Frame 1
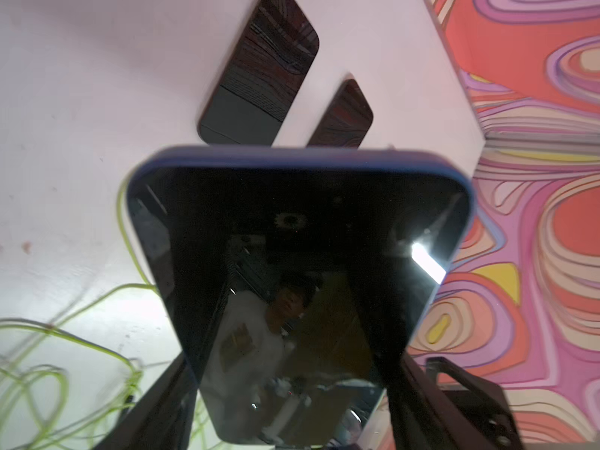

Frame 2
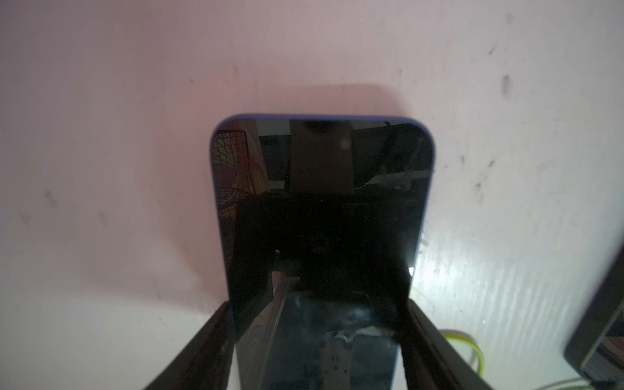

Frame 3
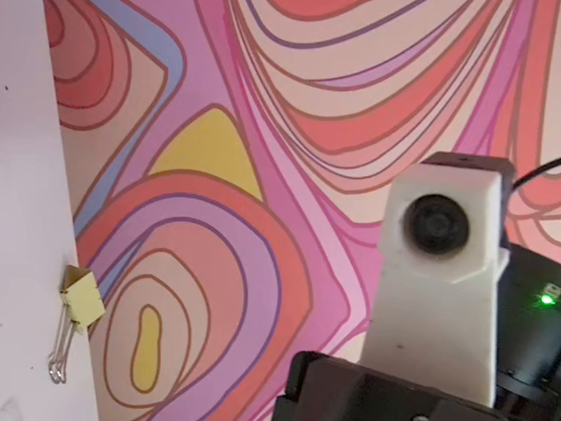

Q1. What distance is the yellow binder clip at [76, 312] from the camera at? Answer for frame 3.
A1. 440 millimetres

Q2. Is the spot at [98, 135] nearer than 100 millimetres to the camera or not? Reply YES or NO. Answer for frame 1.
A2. NO

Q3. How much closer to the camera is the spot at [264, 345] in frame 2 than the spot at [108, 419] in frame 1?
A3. 157 millimetres

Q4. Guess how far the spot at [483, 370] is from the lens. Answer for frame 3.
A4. 203 millimetres

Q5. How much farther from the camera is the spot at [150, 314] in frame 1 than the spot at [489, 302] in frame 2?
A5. 130 millimetres

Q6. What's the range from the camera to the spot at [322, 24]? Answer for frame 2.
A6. 65 millimetres

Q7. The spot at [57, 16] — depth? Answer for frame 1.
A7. 142 millimetres

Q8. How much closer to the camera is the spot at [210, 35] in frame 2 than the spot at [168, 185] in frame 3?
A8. 474 millimetres

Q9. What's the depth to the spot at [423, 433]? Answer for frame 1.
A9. 74 millimetres

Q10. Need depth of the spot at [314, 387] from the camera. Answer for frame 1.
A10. 100 millimetres

